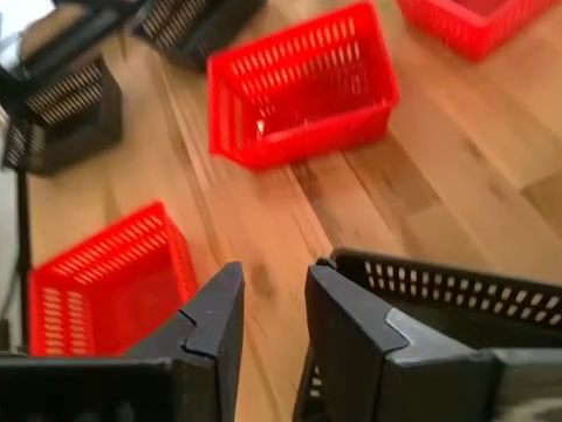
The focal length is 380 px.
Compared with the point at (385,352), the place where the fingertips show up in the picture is higher.
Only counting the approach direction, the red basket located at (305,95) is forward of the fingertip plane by 11.7 inches.
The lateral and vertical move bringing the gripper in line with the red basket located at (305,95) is 2.1 inches right and 1.3 inches up.
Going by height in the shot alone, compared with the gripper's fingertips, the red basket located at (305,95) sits higher.
